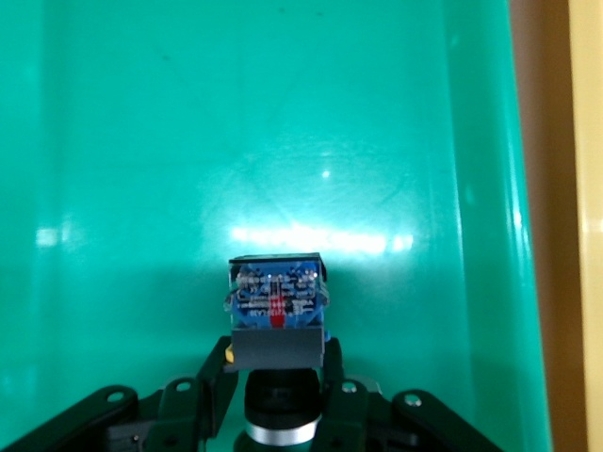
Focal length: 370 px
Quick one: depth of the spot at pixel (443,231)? It's 17.9 cm away.
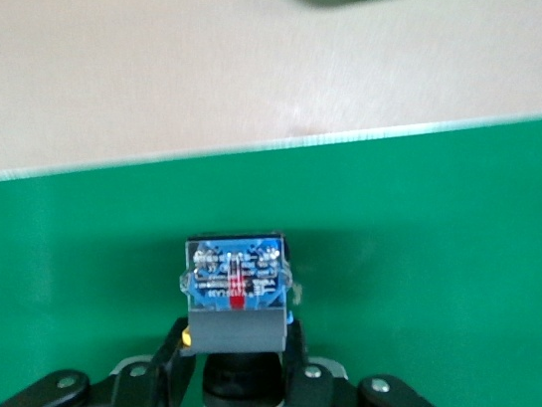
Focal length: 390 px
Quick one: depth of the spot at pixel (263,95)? It's 22.1 cm away.
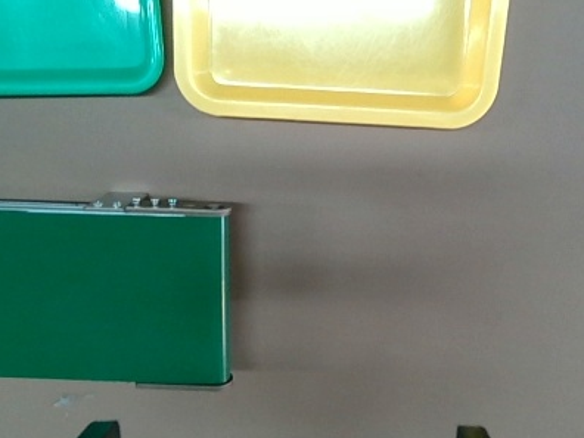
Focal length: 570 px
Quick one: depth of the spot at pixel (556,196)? It's 50.2 cm away.
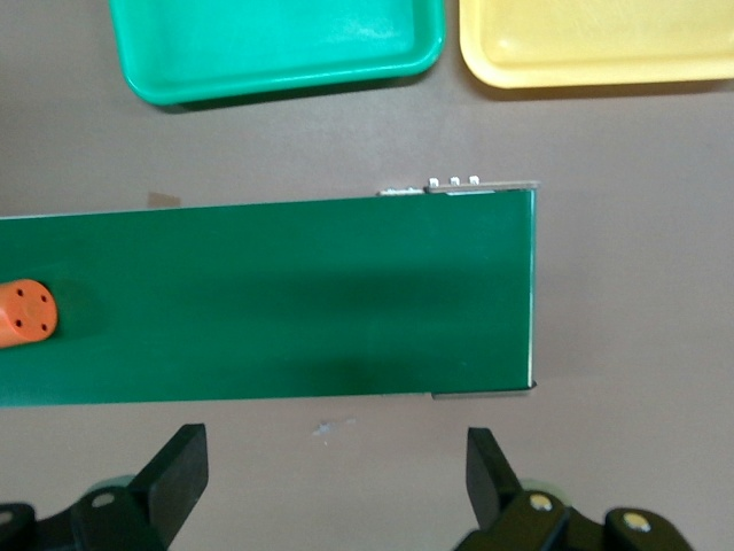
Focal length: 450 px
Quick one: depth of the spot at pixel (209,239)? It's 31.9 cm away.
